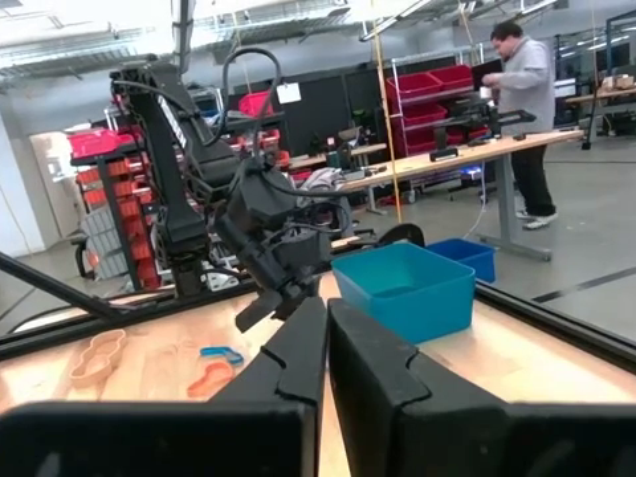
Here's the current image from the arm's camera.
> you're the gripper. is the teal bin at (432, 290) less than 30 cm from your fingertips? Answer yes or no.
no
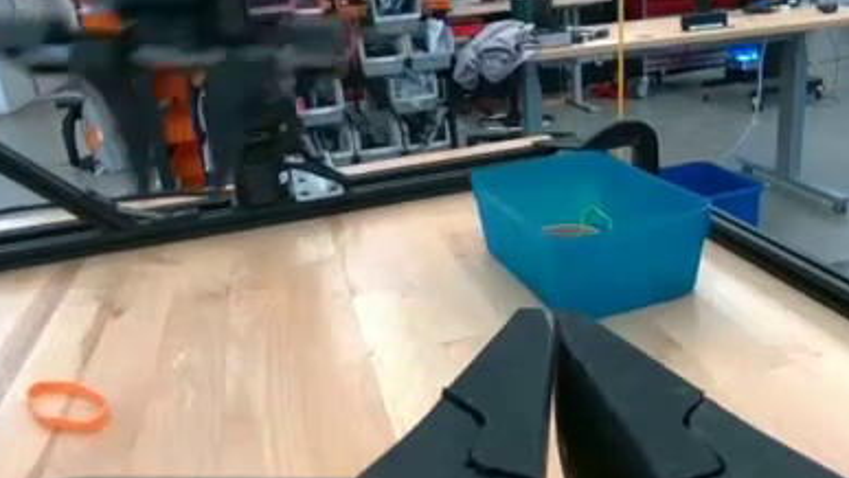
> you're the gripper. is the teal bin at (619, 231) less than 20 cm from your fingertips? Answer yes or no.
no
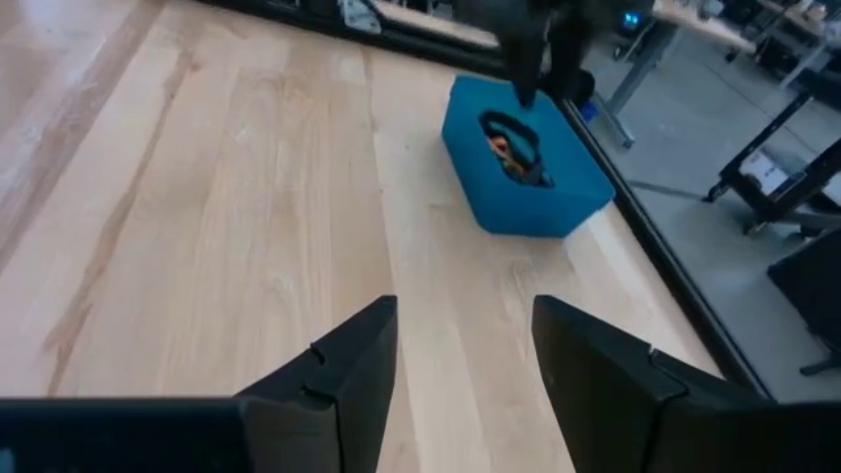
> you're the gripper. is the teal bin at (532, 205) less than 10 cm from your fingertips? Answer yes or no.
no
